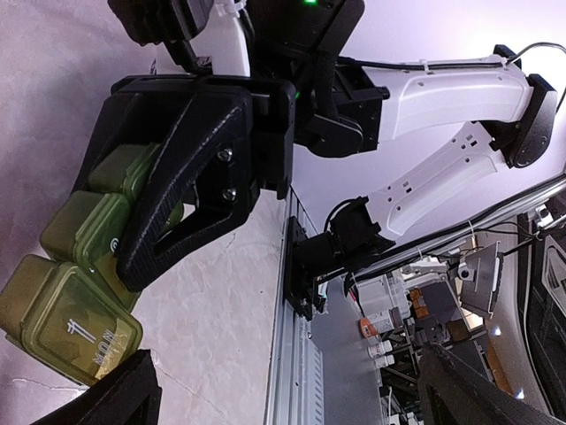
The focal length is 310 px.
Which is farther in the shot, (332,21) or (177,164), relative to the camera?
(332,21)

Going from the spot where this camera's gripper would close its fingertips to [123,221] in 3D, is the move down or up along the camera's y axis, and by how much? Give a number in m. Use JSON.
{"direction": "up", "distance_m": 0.048}

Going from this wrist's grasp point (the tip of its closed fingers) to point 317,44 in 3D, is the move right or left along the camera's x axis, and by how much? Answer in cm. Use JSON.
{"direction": "right", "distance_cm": 2.1}

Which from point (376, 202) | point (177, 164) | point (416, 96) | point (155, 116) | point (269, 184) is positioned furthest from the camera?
point (376, 202)

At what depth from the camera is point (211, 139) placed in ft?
0.364

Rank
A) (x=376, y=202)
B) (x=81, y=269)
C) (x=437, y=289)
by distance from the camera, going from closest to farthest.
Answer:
(x=81, y=269), (x=376, y=202), (x=437, y=289)

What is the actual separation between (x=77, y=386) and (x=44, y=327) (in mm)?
81

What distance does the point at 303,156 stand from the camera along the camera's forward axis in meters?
0.638

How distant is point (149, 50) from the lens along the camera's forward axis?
308mm

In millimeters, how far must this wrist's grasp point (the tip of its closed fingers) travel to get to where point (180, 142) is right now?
87

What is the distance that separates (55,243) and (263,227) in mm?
355

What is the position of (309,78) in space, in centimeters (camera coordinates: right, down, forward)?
(1.8, -9.3, 20.2)

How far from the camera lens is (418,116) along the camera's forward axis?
9.81 inches

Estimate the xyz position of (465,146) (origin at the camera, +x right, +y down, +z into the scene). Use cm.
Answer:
(21.9, -8.0, 32.9)

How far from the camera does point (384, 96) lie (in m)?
0.227

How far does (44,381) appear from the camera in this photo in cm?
9.6

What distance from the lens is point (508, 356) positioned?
3949mm

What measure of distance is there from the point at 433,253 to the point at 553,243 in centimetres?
361.2

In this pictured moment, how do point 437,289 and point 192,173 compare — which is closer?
point 192,173

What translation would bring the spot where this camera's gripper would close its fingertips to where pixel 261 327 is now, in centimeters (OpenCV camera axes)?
(-2.5, 6.7, 21.5)

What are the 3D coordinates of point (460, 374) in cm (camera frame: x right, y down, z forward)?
(4.8, 4.4, 6.8)

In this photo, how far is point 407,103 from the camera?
237 millimetres

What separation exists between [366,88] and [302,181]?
1.451 feet

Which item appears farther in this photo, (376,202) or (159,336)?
(376,202)

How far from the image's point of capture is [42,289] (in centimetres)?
6.6

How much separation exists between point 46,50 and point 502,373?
6.411 meters

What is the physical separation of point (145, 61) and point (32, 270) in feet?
0.971
